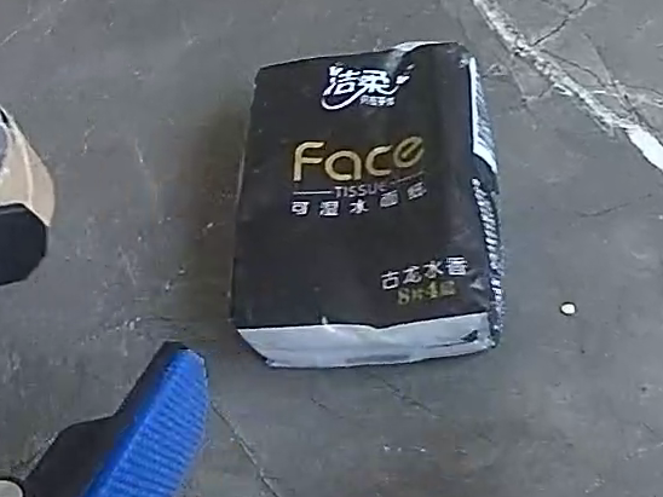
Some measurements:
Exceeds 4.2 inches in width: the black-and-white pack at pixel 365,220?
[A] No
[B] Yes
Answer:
A
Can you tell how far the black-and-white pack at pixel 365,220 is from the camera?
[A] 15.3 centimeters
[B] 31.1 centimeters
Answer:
A
